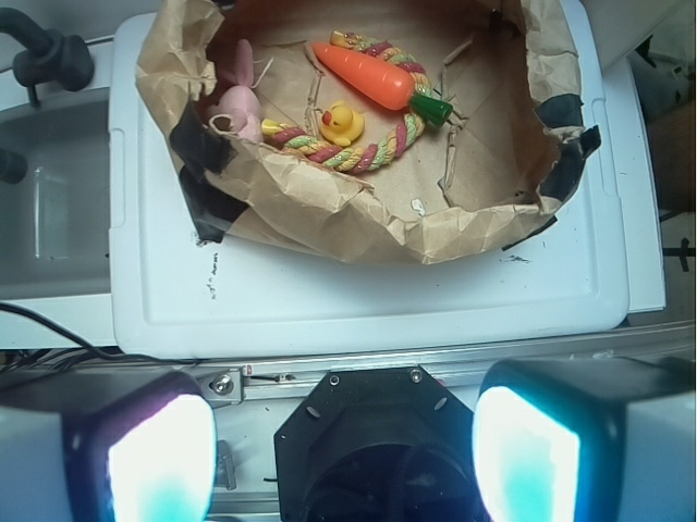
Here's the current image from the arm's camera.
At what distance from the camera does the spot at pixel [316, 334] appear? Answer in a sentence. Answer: It's roughly 26.9 cm from the lens.
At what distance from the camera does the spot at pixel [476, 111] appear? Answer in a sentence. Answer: It's roughly 26.3 cm from the lens.
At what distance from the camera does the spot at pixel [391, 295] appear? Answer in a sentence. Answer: It's roughly 27.0 cm from the lens.
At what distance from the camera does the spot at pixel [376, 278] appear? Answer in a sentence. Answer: It's roughly 27.1 cm from the lens.
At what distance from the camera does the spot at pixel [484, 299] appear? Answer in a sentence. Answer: It's roughly 26.9 cm from the lens.
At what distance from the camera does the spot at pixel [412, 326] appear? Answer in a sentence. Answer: It's roughly 26.8 cm from the lens.
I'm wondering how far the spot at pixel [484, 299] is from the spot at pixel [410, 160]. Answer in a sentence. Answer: That's roughly 11.9 cm.
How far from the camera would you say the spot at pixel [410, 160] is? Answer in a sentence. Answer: It's roughly 26.6 cm from the lens.
